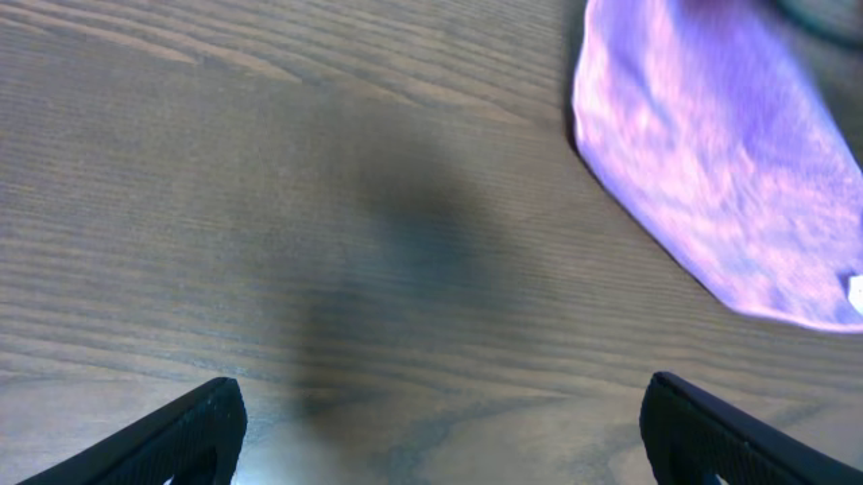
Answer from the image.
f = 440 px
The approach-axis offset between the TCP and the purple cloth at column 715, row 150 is 27 centimetres.
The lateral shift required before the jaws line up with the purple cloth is 22 centimetres right.
